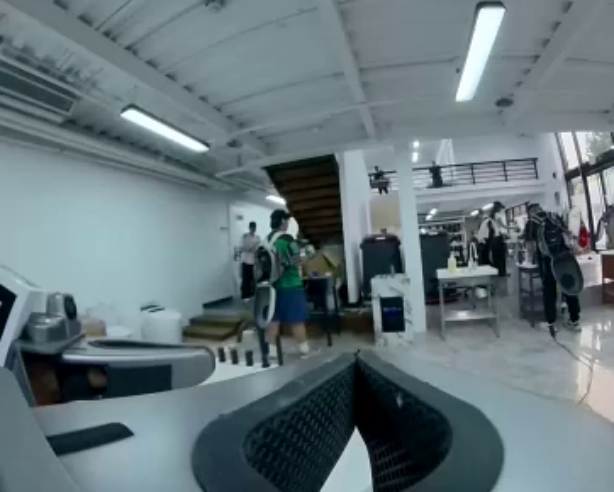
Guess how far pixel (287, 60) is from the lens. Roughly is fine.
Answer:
2.0 meters.
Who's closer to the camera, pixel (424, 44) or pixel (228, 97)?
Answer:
Pixel (424, 44).
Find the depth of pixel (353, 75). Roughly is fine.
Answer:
2.0 meters.
